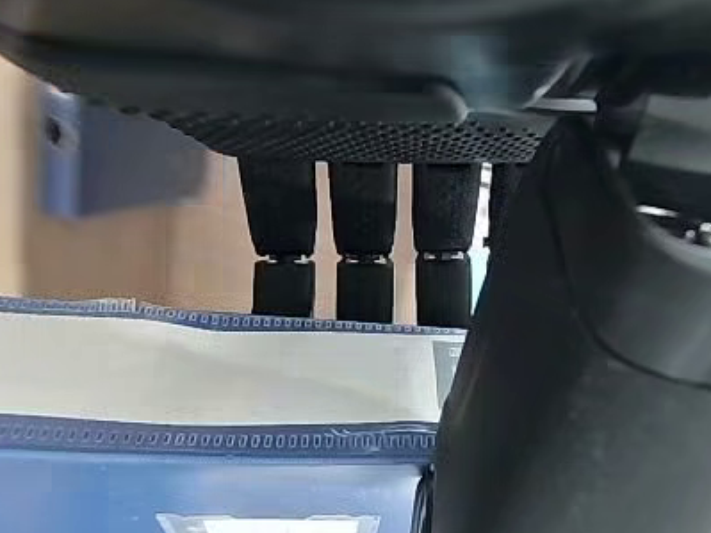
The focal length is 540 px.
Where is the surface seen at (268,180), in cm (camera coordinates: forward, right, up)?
(13.3, -2.0, 2.0)

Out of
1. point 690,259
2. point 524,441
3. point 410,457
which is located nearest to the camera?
point 690,259

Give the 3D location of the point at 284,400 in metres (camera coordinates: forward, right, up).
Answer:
(0.113, -0.014, -0.027)

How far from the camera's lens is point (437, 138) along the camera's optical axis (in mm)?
95

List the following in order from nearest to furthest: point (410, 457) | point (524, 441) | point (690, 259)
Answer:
point (690, 259)
point (524, 441)
point (410, 457)

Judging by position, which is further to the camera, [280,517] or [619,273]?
[280,517]

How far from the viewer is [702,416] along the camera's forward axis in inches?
2.25

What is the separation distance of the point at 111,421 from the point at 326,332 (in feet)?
0.150

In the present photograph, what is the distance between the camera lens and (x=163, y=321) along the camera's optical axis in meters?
0.131

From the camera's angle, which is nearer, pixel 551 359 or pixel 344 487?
pixel 551 359

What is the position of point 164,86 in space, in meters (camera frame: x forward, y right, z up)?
(0.064, -0.021, 0.020)

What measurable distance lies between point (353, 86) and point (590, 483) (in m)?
0.057

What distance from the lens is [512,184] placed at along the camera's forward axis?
118mm

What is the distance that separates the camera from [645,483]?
0.213 ft

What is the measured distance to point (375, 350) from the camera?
12.0cm

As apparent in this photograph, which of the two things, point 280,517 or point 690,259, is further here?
point 280,517

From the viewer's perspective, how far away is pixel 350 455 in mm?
102

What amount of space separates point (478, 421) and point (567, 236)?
0.105 feet

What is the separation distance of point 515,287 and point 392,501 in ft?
0.187

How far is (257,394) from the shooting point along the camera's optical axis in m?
0.115

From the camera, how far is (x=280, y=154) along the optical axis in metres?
0.099

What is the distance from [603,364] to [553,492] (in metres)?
0.022
